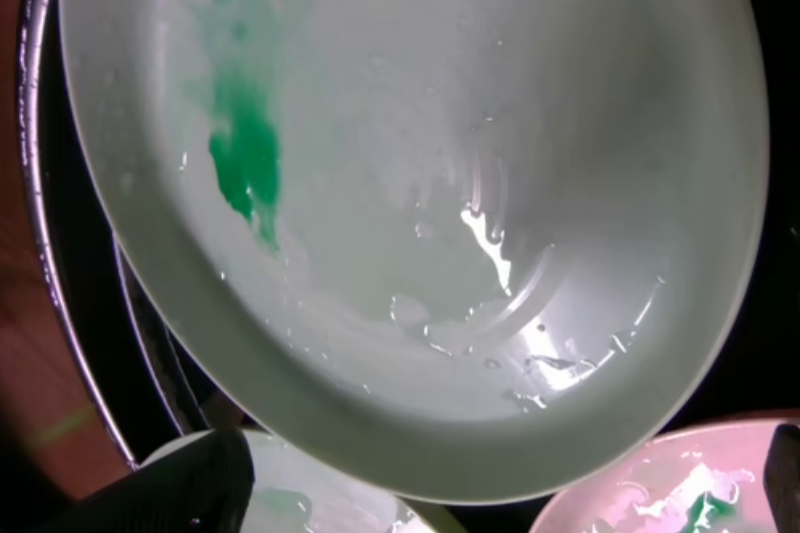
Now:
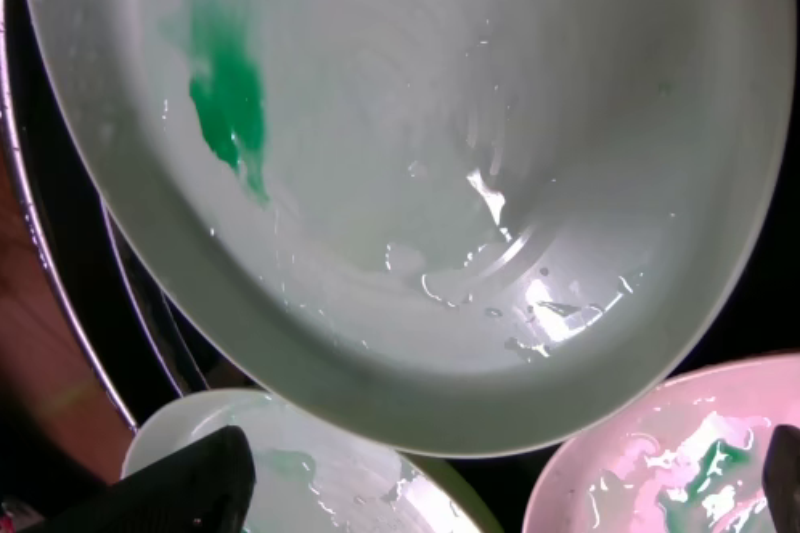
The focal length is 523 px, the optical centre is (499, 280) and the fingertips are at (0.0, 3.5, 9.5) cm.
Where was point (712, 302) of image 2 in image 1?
[701, 362]
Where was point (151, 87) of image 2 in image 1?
[172, 141]
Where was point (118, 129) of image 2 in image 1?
[138, 178]
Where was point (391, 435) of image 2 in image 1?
[388, 478]
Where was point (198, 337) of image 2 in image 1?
[200, 375]
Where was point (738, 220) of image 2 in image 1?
[724, 286]
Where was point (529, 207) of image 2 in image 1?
[529, 267]
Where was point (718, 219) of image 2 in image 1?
[705, 287]
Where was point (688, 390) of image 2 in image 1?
[676, 446]
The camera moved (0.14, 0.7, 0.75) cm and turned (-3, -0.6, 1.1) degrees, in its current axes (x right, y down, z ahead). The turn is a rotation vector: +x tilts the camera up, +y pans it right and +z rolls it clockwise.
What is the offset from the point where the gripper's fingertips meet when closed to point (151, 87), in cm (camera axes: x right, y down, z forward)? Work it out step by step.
Same point in image 1: (172, 141)
Lens distortion: small
With the camera's turn undone = (172, 141) rotated by (3, 0.6, -1.1) degrees = (172, 119)
Parallax in y = 119 - 87 = 32 px
Pixels from centre = 119 - 280 = -161 px
Depth = (focal length × move down - pixels from centre × move ahead) / parallax = (523 × 0.7 - (-161) × 0.75) / 32 = (366.1 - (-120.75)) / 32 = 486.85 / 32 = 15.2 cm
Right of the camera = (x - centre x) × depth / focal length = (151 - 499) × 15.2 / 523 = -10.1 cm
Down from the camera = (y - centre y) × depth / focal length = (87 - 280) × 15.2 / 523 = -5.6 cm
From the fingertips = (right, down, depth) - fingertips = (-10.1, -5.6, 15.2) - (0.0, 3.5, 9.5) = (-10.1, -9.1, 5.7) cm
Between the fingers? no
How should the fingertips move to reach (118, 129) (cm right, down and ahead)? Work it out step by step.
Same point in image 1: (138, 178)
Lens distortion: small
With the camera's turn undone = (138, 178) rotated by (3, 0.6, -1.1) degrees = (140, 157)
Parallax in y = 157 - 129 = 28 px
Pixels from centre = 157 - 280 = -123 px
Depth = (focal length × move down - pixels from centre × move ahead) / parallax = (523 × 0.7 - (-123) × 0.75) / 28 = (366.1 - (-92.25)) / 28 = 458.35 / 28 = 16.4 cm
Right of the camera ≈ -12.1 cm
Down from the camera ≈ -4.8 cm
From the fingertips = (right, down, depth) - fingertips = (-12.1, -4.8, 16.4) - (0.0, 3.5, 9.5) = (-12.1, -8.3, 6.9) cm
Between the fingers? no
